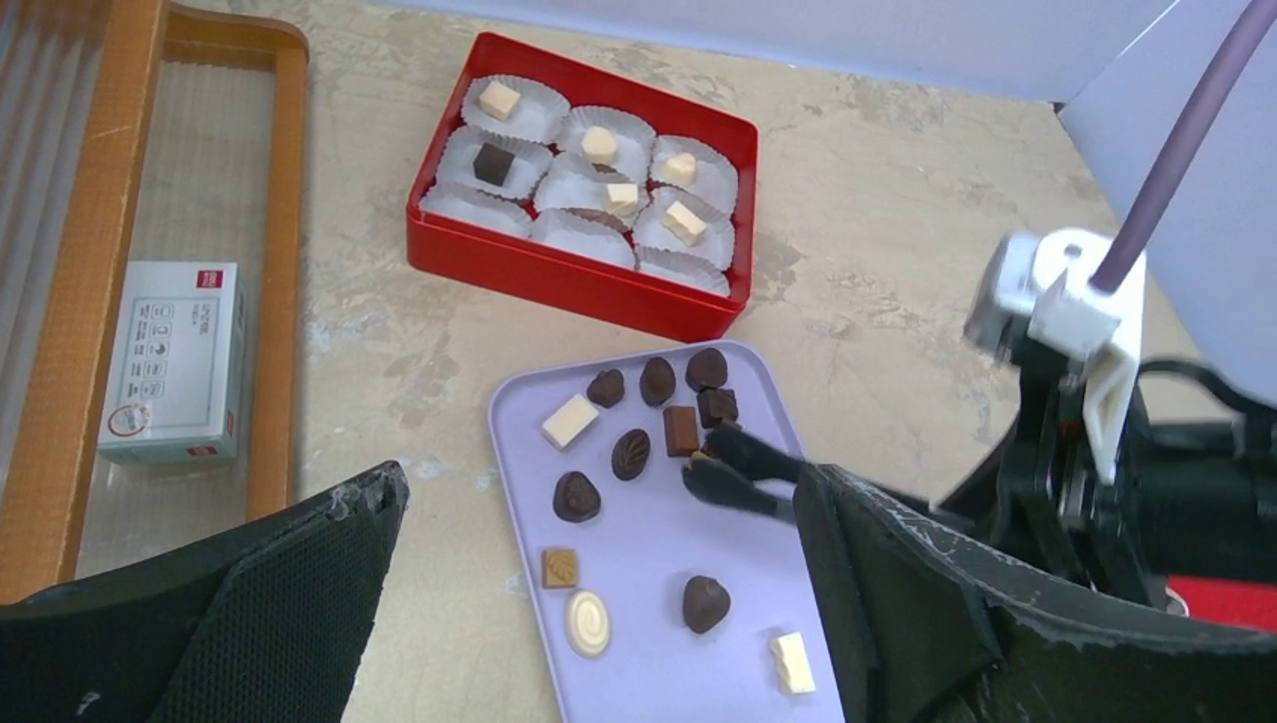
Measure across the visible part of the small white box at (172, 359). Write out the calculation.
True size: about 11.3 cm
Edges: (169, 461), (176, 263)
Size in the image = sqrt((176 - 169)^2 + (461 - 263)^2) = 198 px
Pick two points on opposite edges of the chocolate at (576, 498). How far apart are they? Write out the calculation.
True size: about 3.1 cm
Edges: (576, 472), (576, 521)
Size in the image = 521 - 472 = 49 px
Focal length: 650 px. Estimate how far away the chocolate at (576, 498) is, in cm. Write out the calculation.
Depth = focal length * true size / size in the image = 650 * 3.1 / 49 = 41.1 cm
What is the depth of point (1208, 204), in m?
0.742
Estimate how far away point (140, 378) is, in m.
0.333
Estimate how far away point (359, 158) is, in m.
0.501
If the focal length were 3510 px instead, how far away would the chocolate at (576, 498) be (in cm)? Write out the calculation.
Depth = focal length * true size / size in the image = 3510 * 3.1 / 49 = 222.1 cm
